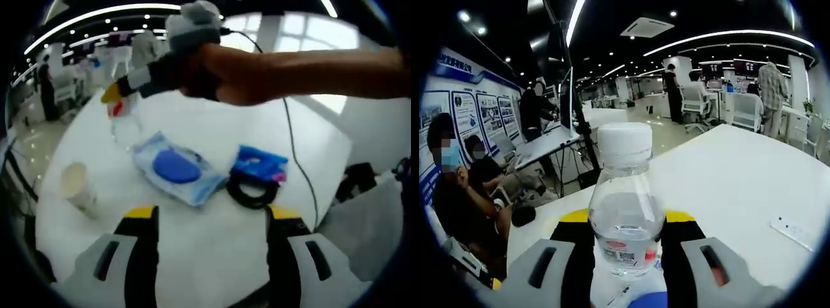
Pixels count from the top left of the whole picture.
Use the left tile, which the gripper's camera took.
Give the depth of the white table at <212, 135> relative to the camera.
412mm
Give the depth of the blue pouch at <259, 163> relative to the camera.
290mm
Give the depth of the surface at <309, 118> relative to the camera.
1002mm
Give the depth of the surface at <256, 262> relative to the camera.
151mm
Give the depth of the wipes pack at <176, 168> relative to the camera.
264mm
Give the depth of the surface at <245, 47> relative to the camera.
2689mm
